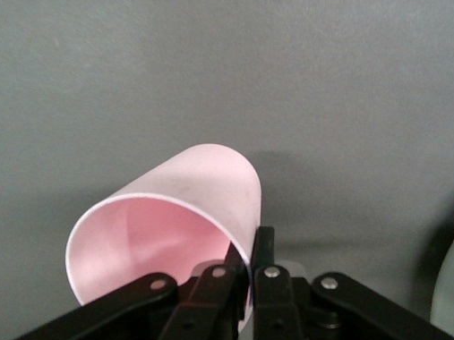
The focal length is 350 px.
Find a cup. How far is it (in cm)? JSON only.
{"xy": [173, 223], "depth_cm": 21.9}
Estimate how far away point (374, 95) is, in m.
0.25
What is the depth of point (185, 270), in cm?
20.2
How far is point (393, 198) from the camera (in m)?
0.25
